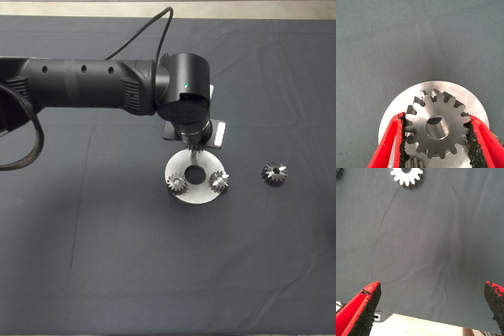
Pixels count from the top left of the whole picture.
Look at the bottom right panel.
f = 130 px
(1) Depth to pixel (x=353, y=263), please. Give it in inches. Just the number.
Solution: 11.0
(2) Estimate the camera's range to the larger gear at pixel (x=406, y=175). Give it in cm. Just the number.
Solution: 20.0
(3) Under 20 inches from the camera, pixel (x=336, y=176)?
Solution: yes
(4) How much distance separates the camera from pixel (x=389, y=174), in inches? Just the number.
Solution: 8.9
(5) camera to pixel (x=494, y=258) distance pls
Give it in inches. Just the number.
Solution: 10.5
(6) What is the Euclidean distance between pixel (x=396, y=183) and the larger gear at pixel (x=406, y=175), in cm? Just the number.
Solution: 3.7
